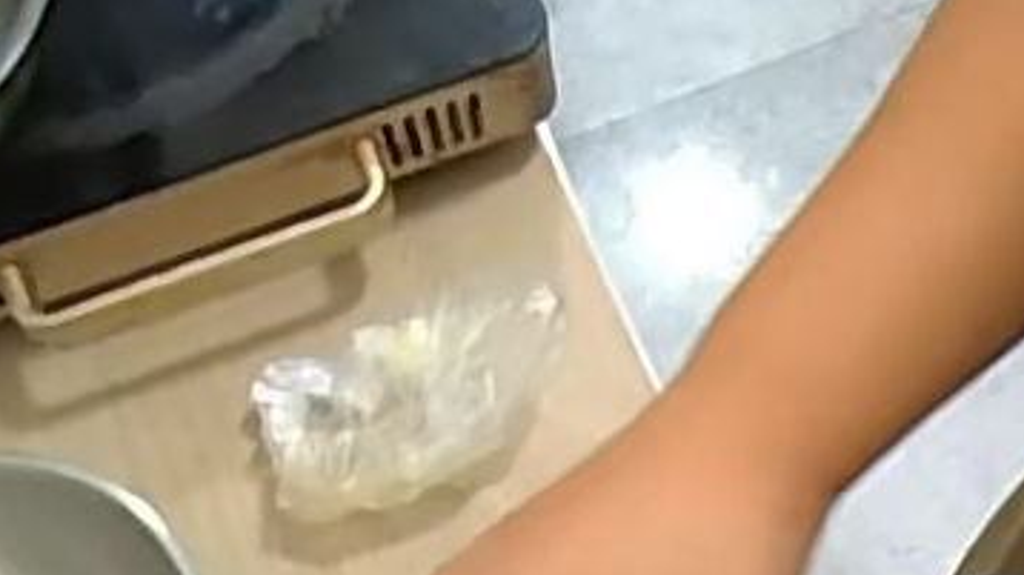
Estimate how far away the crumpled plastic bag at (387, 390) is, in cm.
54.1
